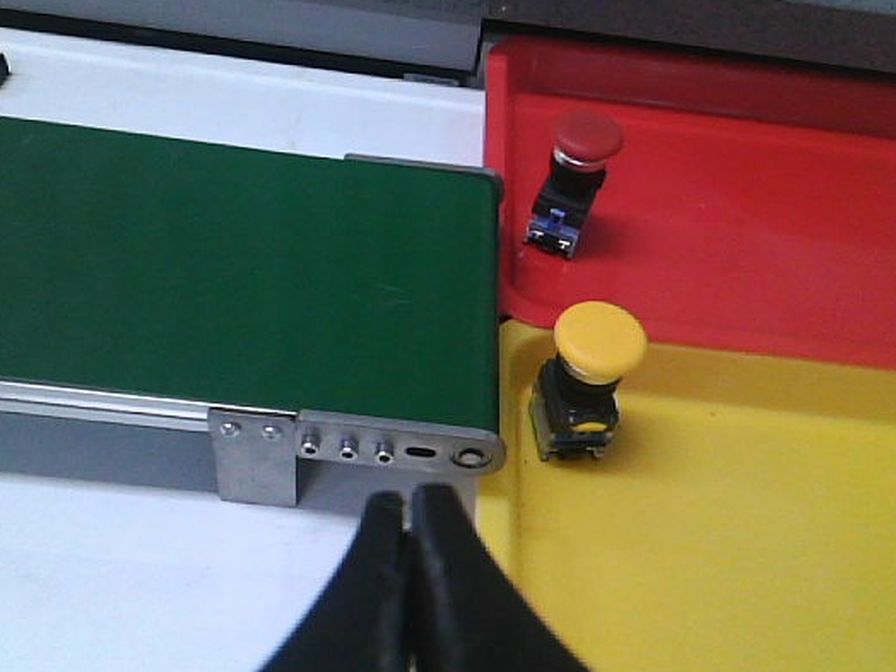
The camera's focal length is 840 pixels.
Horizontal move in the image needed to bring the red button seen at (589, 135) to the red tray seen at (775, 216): right.
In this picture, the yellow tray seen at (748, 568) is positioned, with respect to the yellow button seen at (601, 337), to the right.
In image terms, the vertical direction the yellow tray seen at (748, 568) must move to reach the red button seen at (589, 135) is up.
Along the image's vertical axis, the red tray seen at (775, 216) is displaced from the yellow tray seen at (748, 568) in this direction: up.
